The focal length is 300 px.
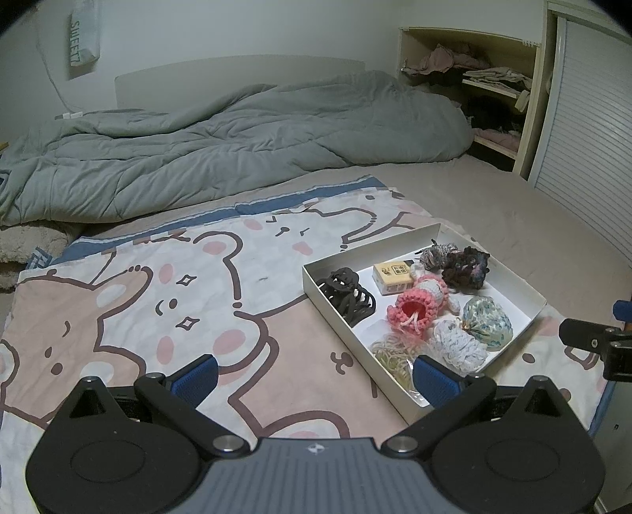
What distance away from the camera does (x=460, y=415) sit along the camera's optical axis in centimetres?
6.5

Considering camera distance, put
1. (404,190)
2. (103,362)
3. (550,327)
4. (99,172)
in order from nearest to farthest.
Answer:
1. (103,362)
2. (550,327)
3. (99,172)
4. (404,190)

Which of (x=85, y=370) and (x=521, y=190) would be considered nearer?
(x=85, y=370)

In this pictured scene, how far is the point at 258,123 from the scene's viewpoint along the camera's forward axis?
883 mm

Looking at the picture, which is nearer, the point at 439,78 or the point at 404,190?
the point at 404,190

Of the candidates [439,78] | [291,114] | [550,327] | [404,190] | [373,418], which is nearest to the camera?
[373,418]

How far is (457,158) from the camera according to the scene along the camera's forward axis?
3.492 ft

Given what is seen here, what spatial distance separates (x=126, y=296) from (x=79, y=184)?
0.391m

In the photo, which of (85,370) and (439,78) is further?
(439,78)

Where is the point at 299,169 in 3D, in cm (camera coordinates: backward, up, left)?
(-84.1, 36.0, 4.8)

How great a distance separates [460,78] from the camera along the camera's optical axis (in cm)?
99.7

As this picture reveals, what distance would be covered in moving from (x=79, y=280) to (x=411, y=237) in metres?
0.670

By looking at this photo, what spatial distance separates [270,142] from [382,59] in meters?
1.020

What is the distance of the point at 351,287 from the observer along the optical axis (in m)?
0.410

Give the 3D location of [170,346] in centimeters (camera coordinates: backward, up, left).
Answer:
(-37.5, -8.2, 20.5)

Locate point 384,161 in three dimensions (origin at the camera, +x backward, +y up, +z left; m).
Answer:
(-0.949, 0.445, -0.243)

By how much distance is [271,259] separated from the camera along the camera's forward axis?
528 millimetres

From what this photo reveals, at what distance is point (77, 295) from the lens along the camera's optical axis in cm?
43.3

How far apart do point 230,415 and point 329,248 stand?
359 millimetres

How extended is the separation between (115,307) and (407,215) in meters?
0.627

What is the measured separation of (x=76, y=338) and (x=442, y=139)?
1.316 metres

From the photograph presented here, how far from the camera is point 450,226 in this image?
0.590 meters

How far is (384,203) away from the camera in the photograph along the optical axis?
2.248 ft
